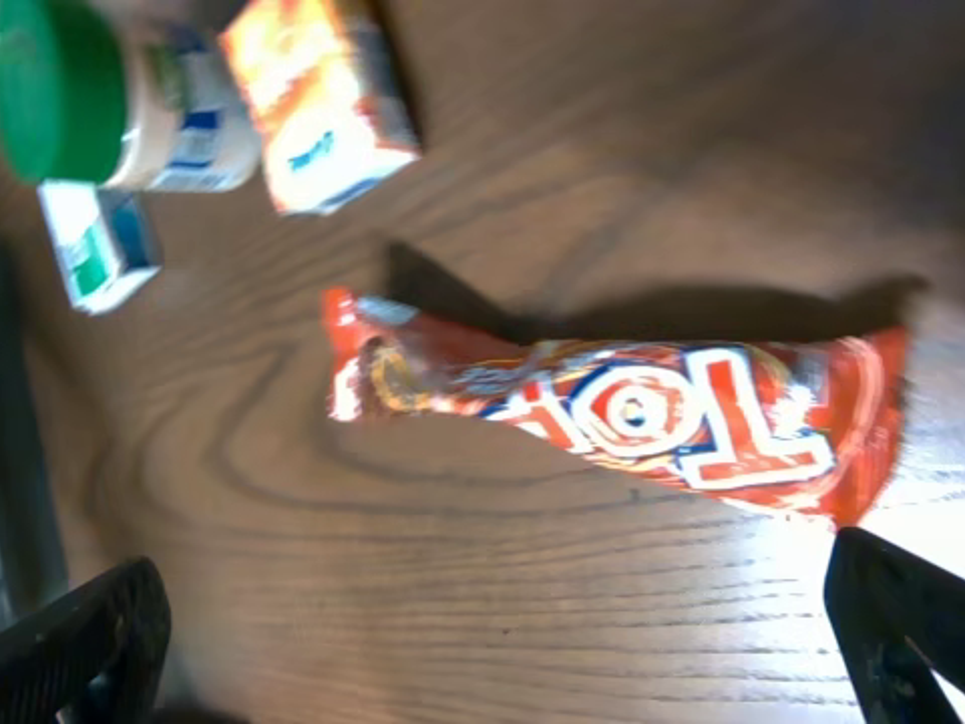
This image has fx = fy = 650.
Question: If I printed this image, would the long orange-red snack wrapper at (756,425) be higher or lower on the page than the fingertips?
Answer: Higher.

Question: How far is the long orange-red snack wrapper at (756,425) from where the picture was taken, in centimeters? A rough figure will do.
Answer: Roughly 15 centimetres.

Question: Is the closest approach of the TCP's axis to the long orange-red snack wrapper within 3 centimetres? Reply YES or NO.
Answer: NO.

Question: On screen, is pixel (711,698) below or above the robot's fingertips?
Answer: Below.

